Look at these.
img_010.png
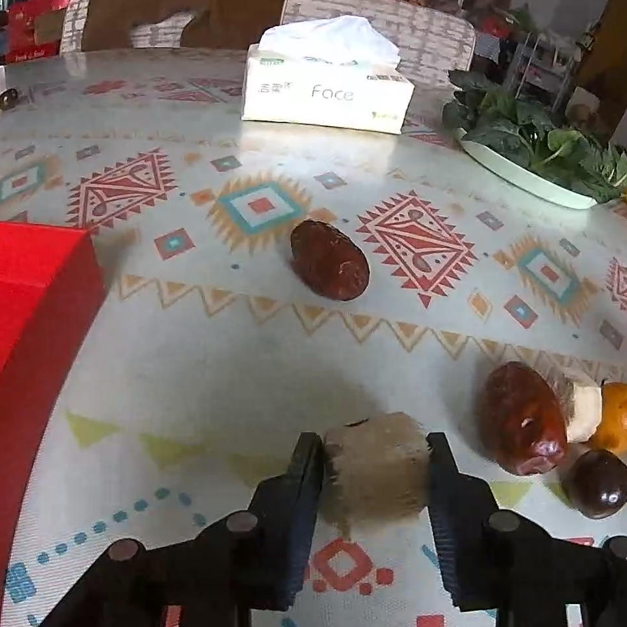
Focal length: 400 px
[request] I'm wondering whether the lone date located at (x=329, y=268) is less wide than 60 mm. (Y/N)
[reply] Y
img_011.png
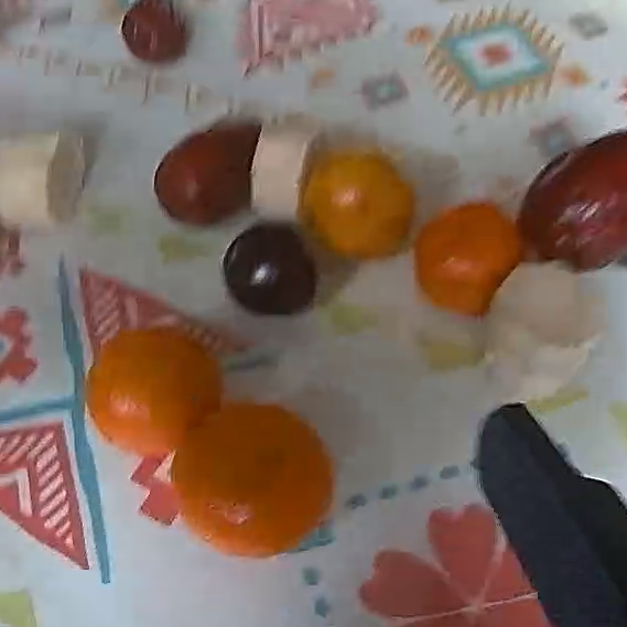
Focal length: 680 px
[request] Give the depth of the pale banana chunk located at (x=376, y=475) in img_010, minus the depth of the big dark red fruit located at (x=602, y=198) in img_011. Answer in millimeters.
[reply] -43 mm
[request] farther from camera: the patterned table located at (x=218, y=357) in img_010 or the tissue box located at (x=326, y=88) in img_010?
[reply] the tissue box
